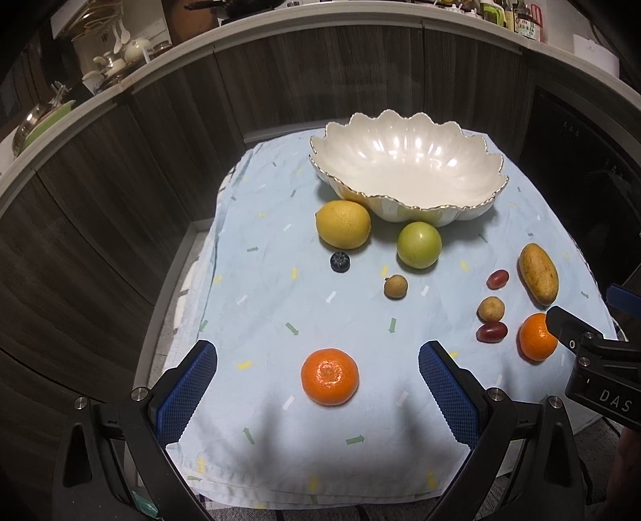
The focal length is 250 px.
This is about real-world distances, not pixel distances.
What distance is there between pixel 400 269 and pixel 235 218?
0.235 metres

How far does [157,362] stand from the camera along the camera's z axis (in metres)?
0.716

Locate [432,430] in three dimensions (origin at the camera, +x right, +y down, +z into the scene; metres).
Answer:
(0.093, 0.127, 0.155)

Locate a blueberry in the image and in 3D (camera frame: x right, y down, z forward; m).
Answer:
[339, 262], at (0.023, -0.012, 0.258)

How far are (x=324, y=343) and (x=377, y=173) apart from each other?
10.84 inches

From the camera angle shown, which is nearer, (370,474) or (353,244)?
(370,474)

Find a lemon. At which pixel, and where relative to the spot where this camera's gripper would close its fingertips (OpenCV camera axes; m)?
(343, 224), offset (0.026, -0.085, 0.116)

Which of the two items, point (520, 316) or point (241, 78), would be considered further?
point (241, 78)

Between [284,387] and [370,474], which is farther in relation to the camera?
[284,387]

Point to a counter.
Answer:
(137, 81)

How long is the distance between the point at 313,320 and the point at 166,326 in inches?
32.73

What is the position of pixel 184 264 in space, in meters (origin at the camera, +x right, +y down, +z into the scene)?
(-0.581, -0.039, 0.960)

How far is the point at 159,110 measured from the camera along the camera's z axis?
55.7cm

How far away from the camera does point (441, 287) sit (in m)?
0.233

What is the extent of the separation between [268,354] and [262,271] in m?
0.098

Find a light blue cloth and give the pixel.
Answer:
(280, 304)

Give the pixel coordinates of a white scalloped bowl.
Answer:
(405, 200)

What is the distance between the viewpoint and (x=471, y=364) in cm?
18.1

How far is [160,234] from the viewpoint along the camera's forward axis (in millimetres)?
804

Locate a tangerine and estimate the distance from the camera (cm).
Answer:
(330, 376), 16.9 cm

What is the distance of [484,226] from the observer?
271 mm

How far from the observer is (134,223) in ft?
2.159

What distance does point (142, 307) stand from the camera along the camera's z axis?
2.277ft
